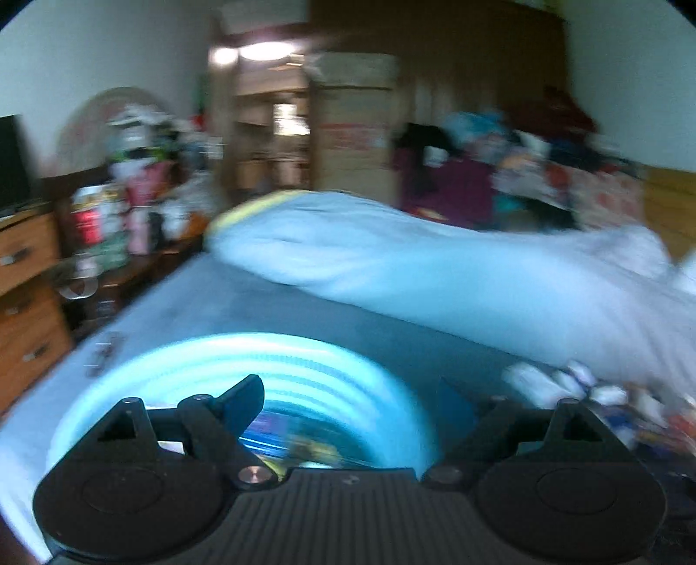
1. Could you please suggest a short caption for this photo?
A black gripper reaches towards a light-blue basket in a cluttered bedroom.
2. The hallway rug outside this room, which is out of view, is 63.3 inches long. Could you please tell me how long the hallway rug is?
63.3 inches
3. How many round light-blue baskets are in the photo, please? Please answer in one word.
One
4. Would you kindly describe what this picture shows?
A black two-fingered gripper is in front of a round light-blue basket on a bed, with a pale blue quilt behind it, a wooden chest of drawers to the left and piles of clothes and other items in the background.
5. What's the z-distance of the surface at <103, 299> from the camera? Give it in cm.
109.0cm from the camera.
6. I want to know how far the cluttered side table at <126, 217> is from the camera. Give it in cm.
The camera is 128.4cm from the cluttered side table at <126, 217>.
